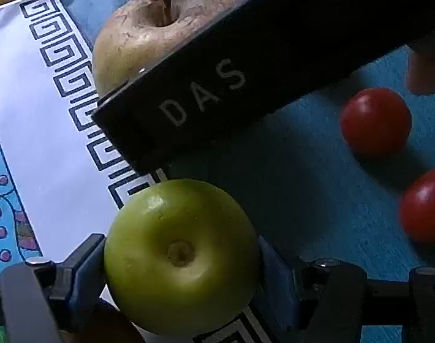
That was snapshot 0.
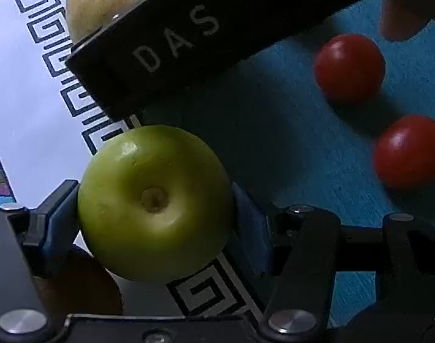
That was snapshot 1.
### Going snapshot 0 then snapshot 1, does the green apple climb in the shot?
Yes

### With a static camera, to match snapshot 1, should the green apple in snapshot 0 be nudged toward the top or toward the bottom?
Toward the top

